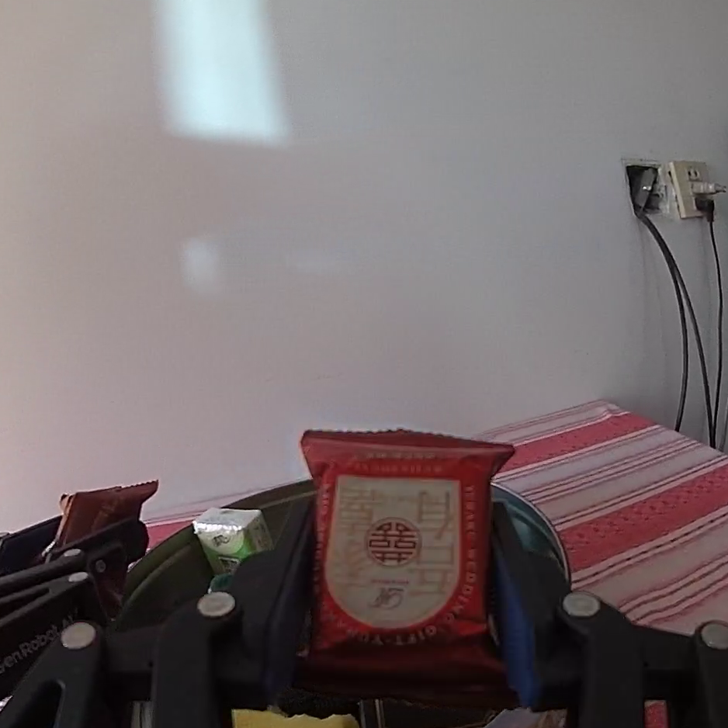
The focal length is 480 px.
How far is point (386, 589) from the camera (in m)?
0.092
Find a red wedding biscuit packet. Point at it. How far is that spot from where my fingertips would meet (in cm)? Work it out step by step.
Where the fingertips would meet: at (398, 529), depth: about 12.9 cm
Red wedding biscuit packet: at (402, 552), depth: about 9.6 cm
Ahead = object depth - fingertip depth = 9.6 - 12.9 = -3.3 cm
Right of the fingertips: about 0.1 cm
Down from the fingertips: about -0.4 cm
Straight-line distance = sqrt(ahead^2 + right^2 + down^2) = sqrt((-3.3)^2 + 0.1^2 + (-0.4)^2) = 3.3 cm
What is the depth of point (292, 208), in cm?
53.0
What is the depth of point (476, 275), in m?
0.601
